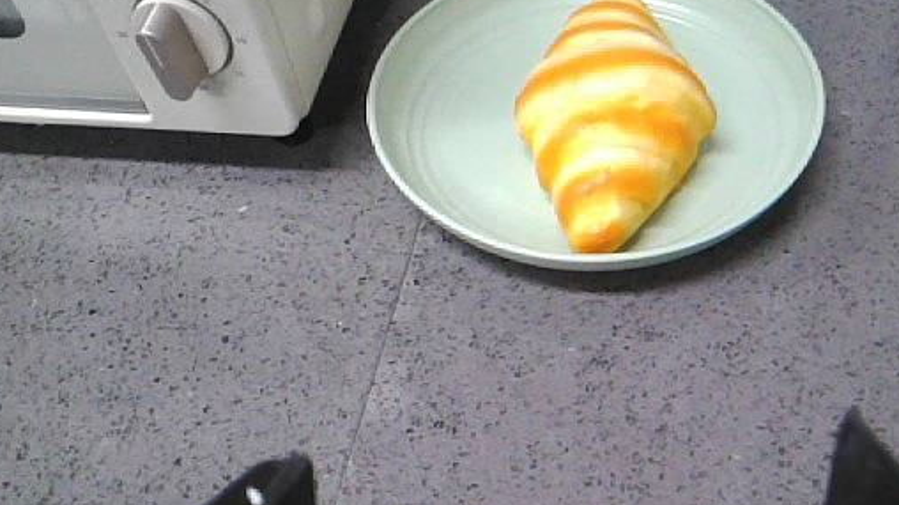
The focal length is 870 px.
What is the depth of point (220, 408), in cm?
32.1
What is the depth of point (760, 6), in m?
0.409
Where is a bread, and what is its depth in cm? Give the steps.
Location: (614, 114)
Edges: (538, 173), (688, 63)
Size in the image = sqrt((688 - 538)^2 + (173 - 63)^2) = 186 px
Physical size ≈ 7.5 cm
Depth = focal length * physical size / size in the image = 870 * 7.5 / 186 = 35.1 cm
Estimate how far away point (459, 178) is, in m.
0.382
